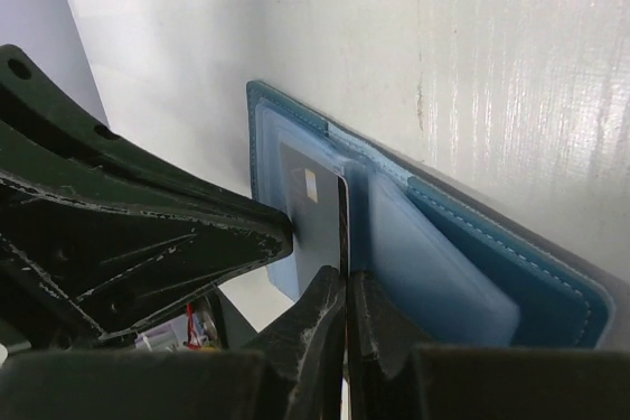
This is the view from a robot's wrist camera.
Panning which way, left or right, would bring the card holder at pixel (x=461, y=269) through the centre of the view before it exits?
right

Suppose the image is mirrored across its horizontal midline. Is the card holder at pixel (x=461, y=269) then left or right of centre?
right

